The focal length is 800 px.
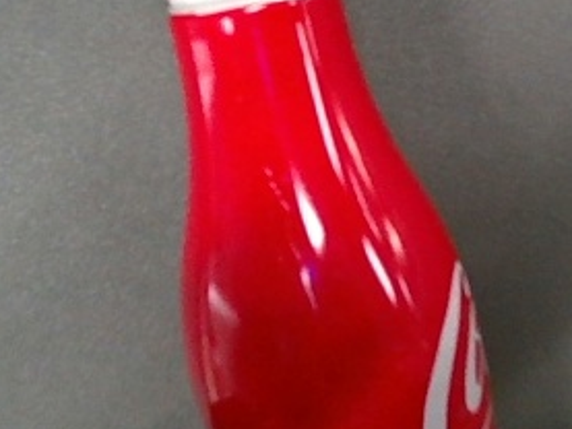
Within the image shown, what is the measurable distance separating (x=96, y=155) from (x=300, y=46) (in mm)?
53

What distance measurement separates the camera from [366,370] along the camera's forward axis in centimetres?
13.0

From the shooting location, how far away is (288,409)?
0.13 metres

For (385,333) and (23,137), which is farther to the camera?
(23,137)

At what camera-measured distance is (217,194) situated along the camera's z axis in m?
0.13

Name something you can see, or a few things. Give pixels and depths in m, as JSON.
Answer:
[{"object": "bottle", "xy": [321, 359], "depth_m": 0.131}]

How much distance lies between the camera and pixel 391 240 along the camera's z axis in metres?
0.13

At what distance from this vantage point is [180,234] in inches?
6.45

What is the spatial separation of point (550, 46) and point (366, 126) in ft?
0.13

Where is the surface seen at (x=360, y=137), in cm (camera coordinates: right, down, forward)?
(1.3, -1.3, 13.4)

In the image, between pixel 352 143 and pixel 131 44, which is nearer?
pixel 352 143

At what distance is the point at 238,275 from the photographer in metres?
0.13

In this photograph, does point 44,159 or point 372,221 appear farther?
point 44,159

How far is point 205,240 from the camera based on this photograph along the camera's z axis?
137 millimetres

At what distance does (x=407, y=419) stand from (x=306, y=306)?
26 mm

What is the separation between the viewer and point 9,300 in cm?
17.2

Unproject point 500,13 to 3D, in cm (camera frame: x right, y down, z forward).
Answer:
(4.0, -3.7, 14.3)

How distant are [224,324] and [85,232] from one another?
0.143 feet
